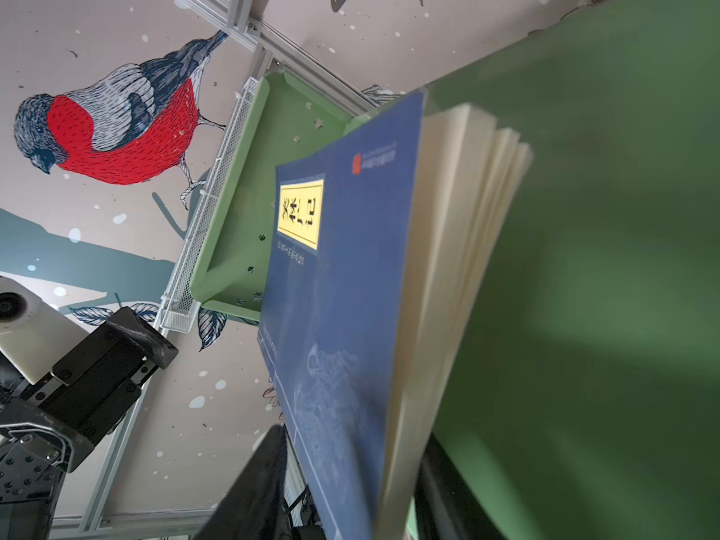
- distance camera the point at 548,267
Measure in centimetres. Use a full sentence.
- The z-distance from the camera to the point at 548,267 is 10.3 centimetres.
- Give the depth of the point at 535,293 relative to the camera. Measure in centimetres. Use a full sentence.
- Looking through the camera, the point at 535,293 is about 10.5 centimetres away.
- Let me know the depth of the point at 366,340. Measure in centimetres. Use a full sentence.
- The image puts the point at 366,340 at a depth of 8.8 centimetres.
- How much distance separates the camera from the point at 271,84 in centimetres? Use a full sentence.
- The point at 271,84 has a depth from the camera of 25.0 centimetres.
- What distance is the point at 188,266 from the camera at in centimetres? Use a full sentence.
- The camera sees the point at 188,266 at a depth of 60.0 centimetres.
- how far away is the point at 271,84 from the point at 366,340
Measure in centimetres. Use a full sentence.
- The Euclidean distance from the point at 366,340 to the point at 271,84 measures 24.4 centimetres.
